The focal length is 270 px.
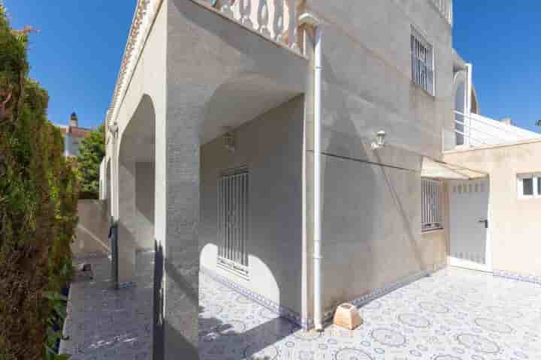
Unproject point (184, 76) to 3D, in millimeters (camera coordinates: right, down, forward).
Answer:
(-1162, -1395, 3705)

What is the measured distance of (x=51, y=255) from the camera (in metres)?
4.71

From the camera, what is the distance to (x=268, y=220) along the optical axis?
20.8 ft

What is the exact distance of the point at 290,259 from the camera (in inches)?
225

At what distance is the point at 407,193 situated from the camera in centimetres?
854

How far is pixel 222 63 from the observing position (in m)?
4.08

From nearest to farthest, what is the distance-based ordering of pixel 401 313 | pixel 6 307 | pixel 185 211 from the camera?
pixel 6 307 → pixel 185 211 → pixel 401 313

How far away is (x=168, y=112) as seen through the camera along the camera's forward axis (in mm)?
3559

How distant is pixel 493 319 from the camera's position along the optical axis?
6.02m

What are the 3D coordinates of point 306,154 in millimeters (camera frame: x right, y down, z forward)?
(725, -501, 5457)

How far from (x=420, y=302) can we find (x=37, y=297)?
7.71 m

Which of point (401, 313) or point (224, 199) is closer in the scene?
point (401, 313)

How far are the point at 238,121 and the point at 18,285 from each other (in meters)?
5.35

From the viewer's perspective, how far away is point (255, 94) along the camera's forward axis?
538cm

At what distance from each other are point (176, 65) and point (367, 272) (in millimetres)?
6179

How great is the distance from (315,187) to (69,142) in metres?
40.3

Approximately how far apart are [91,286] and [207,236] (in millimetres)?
3625

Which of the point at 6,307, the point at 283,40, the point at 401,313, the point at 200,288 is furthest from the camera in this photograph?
the point at 200,288

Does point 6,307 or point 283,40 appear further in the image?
point 283,40

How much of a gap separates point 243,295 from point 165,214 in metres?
4.63

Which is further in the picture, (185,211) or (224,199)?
(224,199)

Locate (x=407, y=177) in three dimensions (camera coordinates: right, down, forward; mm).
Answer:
(4290, -82, 8586)

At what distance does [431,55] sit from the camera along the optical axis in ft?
33.8
